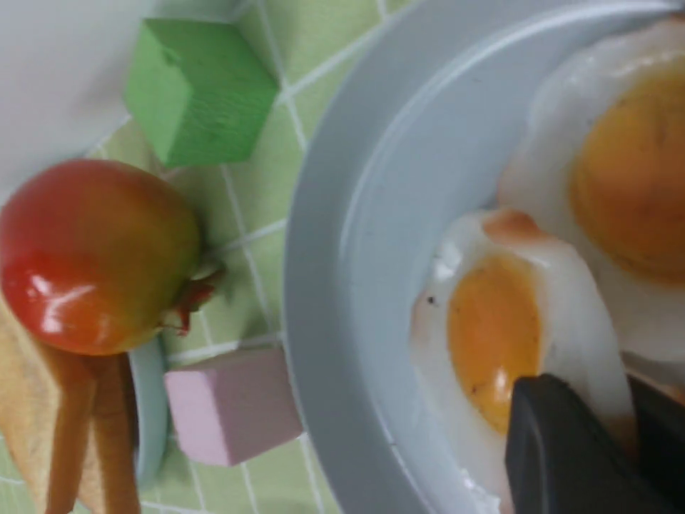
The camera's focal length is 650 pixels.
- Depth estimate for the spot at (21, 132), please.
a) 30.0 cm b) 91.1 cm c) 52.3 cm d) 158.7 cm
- a
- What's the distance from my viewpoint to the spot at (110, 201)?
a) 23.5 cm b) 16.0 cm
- a
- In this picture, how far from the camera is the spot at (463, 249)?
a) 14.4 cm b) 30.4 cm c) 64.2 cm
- a
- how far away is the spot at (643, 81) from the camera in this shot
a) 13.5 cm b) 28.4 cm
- a
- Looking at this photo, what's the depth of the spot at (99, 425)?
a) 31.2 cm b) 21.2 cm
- a
